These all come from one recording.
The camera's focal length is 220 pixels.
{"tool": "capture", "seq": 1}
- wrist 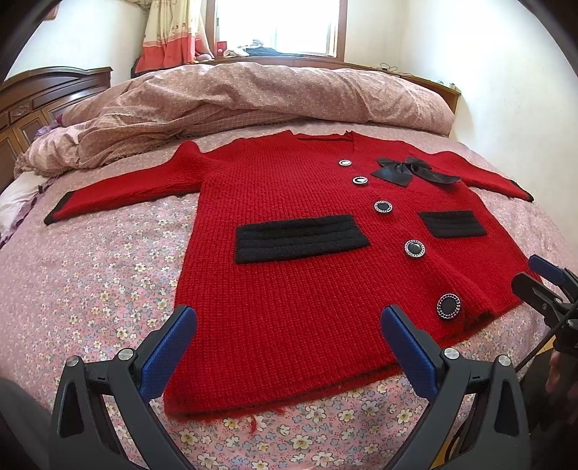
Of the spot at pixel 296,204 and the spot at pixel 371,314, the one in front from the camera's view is the spot at pixel 371,314.
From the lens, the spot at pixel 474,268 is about 161 millimeters away.
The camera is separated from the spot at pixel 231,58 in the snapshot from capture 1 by 1566 millimeters.
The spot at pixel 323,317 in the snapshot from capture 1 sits 140 millimeters from the camera.
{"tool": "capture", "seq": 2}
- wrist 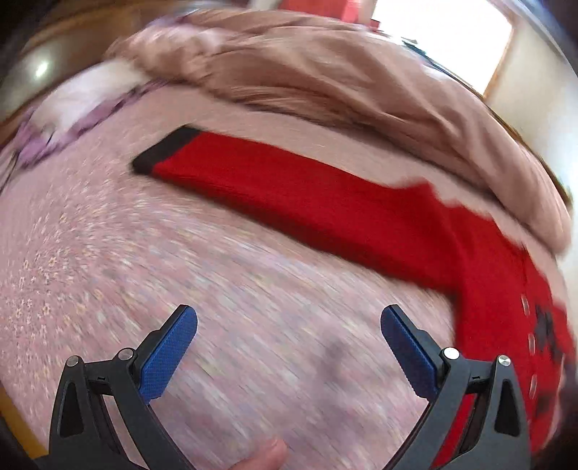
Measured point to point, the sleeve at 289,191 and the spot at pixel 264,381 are 159 millimeters apart.
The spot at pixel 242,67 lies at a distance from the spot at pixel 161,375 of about 417 millimeters.
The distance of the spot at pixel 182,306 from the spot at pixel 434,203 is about 255 millimeters.
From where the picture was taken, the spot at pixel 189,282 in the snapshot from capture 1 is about 158 millimeters away.
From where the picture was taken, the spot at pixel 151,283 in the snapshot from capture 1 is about 165 millimeters away.
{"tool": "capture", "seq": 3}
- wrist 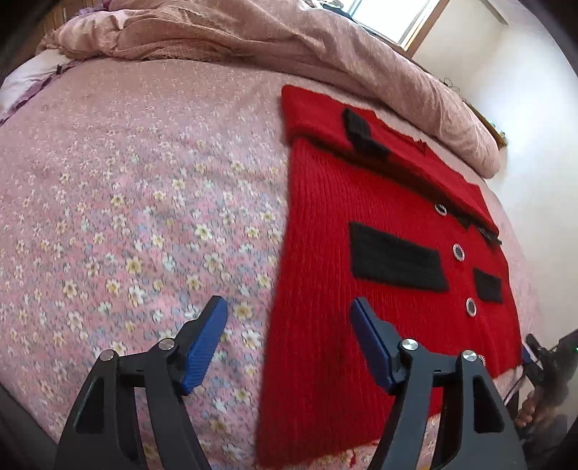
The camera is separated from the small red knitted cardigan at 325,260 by 144 millimeters.
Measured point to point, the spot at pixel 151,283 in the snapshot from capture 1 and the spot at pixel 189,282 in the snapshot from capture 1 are 44 millimeters apart.
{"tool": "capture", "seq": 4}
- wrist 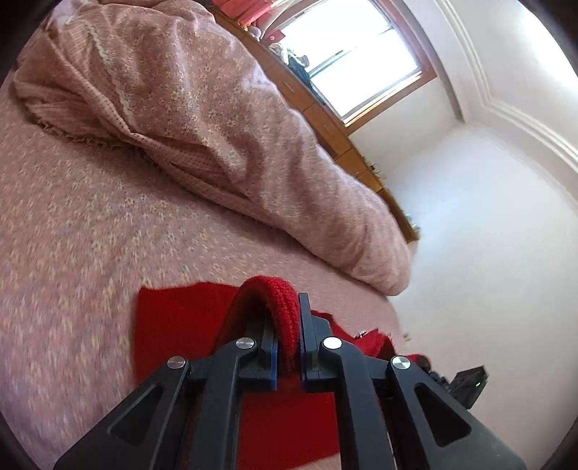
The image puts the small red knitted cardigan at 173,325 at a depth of 171 millimeters.
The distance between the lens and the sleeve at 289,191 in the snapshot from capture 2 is 203 millimeters.
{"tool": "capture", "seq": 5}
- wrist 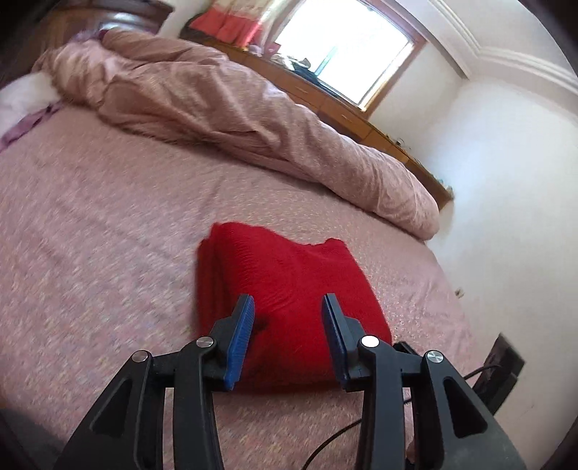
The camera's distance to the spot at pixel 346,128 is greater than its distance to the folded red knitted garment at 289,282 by 1888 millimeters.
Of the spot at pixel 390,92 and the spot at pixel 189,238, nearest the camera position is the spot at pixel 189,238.
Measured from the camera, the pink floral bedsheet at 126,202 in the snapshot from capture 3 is 120 millimeters away.
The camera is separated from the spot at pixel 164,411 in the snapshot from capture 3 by 41 millimeters.
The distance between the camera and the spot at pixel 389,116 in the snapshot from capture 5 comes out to 2313 millimeters.
